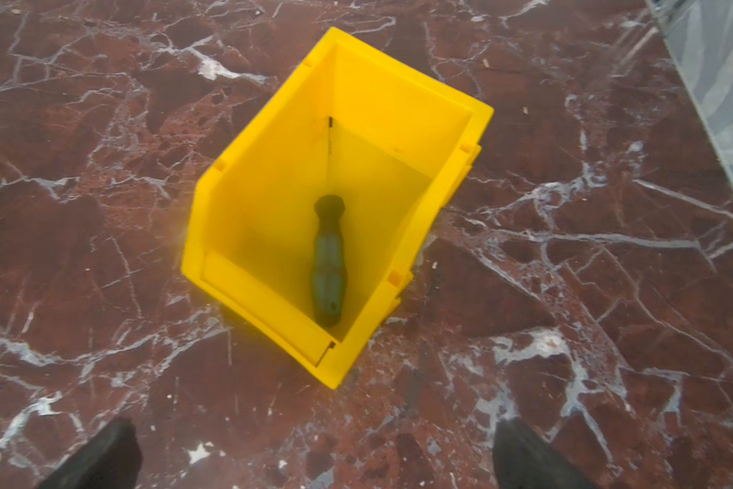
[request] In the real world, how long is the yellow bin near (255, 193) (meters)? Return JSON.
[reply] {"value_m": 0.184}
[request] Where along the depth axis is the yellow bin near (255, 193), counting from the camera (meters)? Return JSON.
[reply] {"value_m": 0.262}
[request] Quick check: width of the yellow bin near (255, 193) (meters)? Return JSON.
[reply] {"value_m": 0.122}
[request] What's the camera's distance to the screwdriver near (328, 260) (meters)? Return JSON.
[reply] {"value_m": 0.243}
